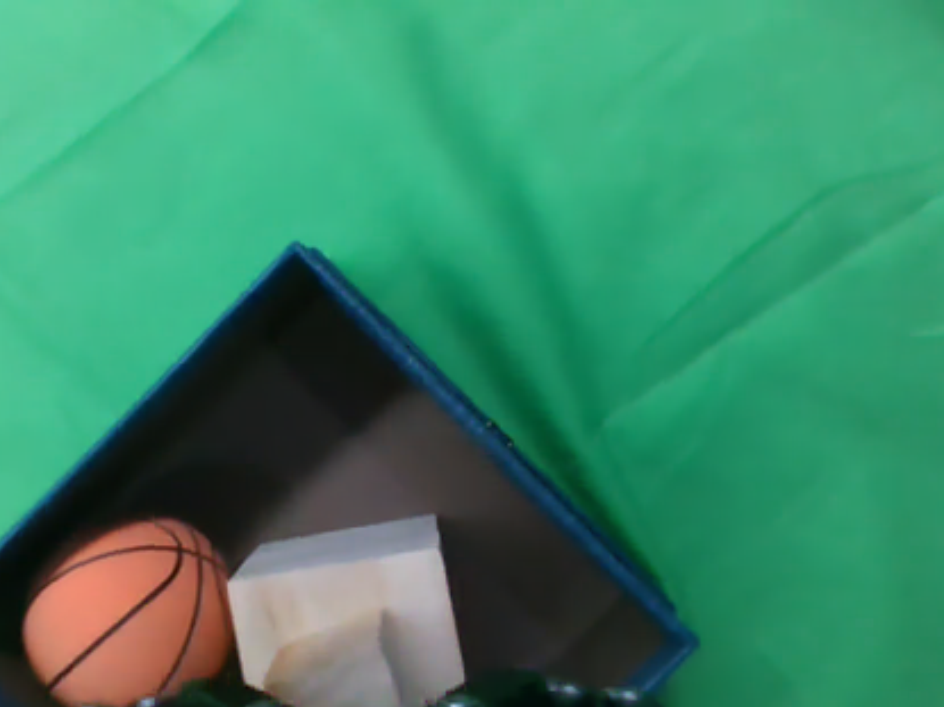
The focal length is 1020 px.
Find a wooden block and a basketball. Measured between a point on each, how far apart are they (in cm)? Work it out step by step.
Wooden block: at (340, 592), depth ≈ 27.1 cm
Basketball: at (128, 617), depth ≈ 27.5 cm
Offset in the image plane ≈ 5.7 cm
Depth offset = 27.5 − 27.1 = 0.4 cm
Distance = √(offset in the image plane² + depth offset²) = √(5.7² + 0.4²) = 5.7 cm
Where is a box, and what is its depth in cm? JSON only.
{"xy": [305, 433], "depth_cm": 33.1}
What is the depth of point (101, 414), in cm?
33.6
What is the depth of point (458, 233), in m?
0.331
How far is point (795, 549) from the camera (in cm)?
33.2
